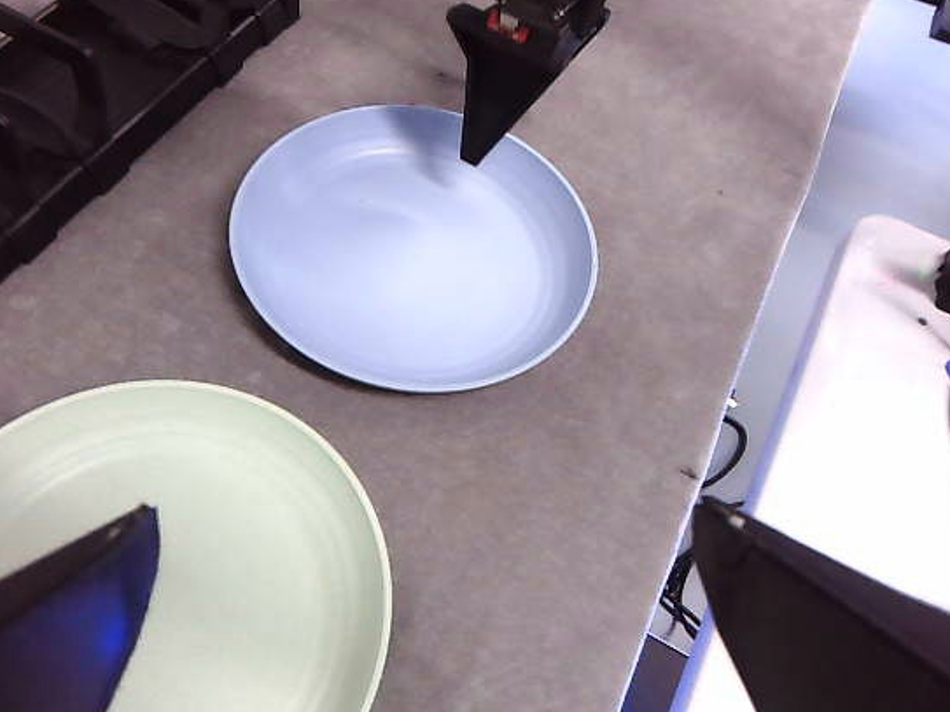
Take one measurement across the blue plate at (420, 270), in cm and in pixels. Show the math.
Actual size ≈ 20.0 cm
Edge pixels: (244, 180), (579, 318)
Apparent size = √((579 − 244)² + (318 − 180)²) = 362 px
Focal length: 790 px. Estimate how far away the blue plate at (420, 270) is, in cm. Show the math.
Distance = focal length × actual size / apparent size = 790 × 20.0 / 362 = 43.6 cm
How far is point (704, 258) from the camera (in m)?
0.480
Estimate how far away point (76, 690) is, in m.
0.093
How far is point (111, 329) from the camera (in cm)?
40.7
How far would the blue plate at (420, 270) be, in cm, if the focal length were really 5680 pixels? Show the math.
Distance = focal length × actual size / apparent size = 5680 × 20.0 / 362 = 313.8 cm
